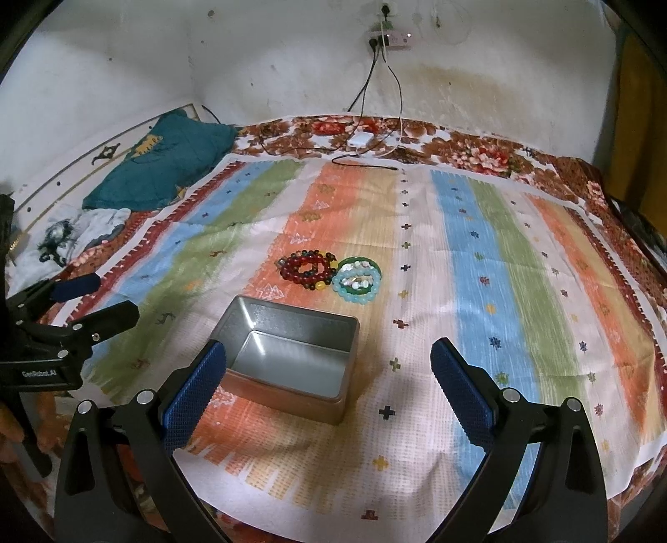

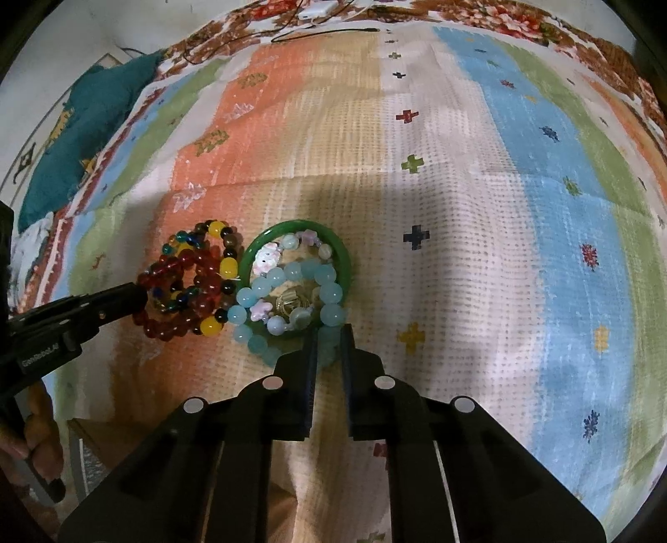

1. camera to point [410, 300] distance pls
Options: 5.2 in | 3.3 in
5.2 in
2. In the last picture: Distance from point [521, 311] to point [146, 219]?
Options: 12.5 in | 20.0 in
12.5 in
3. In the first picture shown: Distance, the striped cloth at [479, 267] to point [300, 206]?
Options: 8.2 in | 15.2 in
15.2 in
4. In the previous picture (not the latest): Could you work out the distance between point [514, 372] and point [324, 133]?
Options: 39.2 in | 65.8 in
39.2 in
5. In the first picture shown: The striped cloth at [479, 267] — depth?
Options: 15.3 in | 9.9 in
15.3 in
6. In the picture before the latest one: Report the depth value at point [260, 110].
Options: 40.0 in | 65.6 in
40.0 in
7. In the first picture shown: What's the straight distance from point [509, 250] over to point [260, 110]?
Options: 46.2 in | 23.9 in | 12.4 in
46.2 in
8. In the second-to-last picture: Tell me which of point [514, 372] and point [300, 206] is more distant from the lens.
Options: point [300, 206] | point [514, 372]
point [300, 206]
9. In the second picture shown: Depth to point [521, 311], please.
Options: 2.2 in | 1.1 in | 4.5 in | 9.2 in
4.5 in
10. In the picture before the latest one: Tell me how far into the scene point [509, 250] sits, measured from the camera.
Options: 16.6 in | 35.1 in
16.6 in
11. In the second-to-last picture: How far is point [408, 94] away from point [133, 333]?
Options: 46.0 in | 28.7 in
46.0 in
